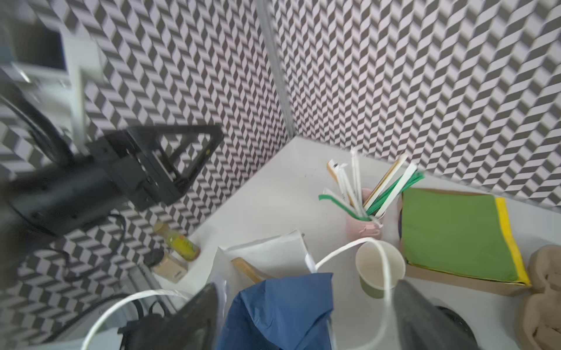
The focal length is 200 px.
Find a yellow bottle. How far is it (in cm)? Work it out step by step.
Pixel: (178, 242)
Endpoints: (154, 224), (197, 257)
Apparent span = sqrt((197 - 154)^2 + (257 - 224)^2) = 54 px
Actual span ≈ 14.2 cm
Distance = focal length * actual span / apparent span = 200 * 14.2 / 54 = 52.6 cm
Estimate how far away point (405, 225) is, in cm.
46.8
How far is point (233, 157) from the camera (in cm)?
77.6
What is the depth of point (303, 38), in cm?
60.5
